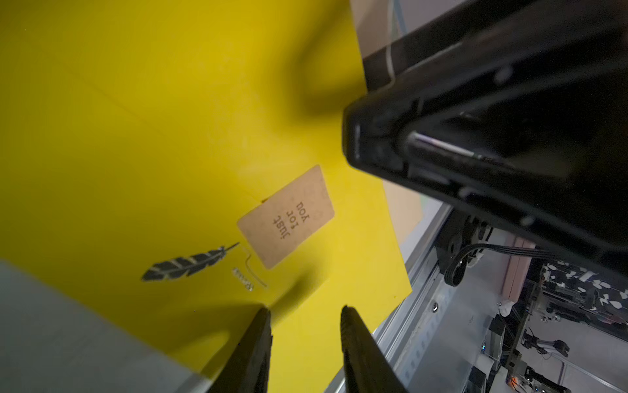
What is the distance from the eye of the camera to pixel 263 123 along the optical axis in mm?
71

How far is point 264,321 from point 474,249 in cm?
23.1

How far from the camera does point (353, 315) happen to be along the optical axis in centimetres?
8.7

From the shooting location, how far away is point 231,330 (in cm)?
8.7

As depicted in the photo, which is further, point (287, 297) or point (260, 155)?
point (287, 297)

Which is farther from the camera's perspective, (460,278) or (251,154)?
(460,278)

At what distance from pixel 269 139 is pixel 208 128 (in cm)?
1.9

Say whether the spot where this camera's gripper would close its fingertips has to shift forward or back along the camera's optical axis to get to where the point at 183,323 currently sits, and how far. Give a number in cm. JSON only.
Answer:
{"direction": "back", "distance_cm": 2.0}

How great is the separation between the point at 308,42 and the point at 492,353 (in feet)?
2.664

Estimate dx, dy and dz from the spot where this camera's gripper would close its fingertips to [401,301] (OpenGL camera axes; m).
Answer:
(0.070, -0.027, -0.075)

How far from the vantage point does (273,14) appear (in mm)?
65

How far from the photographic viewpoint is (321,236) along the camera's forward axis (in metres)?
0.105

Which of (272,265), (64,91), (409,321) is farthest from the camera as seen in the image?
(409,321)

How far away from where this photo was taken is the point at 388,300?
15.8cm

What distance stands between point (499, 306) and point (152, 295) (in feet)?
2.511

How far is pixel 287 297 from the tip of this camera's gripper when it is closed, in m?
0.014

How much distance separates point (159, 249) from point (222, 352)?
0.050 metres

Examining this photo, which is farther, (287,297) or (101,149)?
(287,297)

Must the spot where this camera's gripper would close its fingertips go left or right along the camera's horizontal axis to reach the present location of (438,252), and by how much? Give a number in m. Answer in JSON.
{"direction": "right", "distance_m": 0.122}

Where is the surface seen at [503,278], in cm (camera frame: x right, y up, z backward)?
(45.5, -18.7, -51.8)

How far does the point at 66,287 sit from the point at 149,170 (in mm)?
33

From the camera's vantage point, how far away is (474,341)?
17.85 inches

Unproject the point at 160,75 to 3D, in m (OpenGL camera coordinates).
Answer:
(-0.037, 0.027, -0.054)

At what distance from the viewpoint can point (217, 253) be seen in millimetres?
76

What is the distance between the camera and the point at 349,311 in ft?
0.295

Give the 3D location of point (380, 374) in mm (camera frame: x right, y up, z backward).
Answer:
(20, -47, -61)

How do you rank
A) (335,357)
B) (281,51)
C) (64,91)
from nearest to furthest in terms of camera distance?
(64,91)
(281,51)
(335,357)
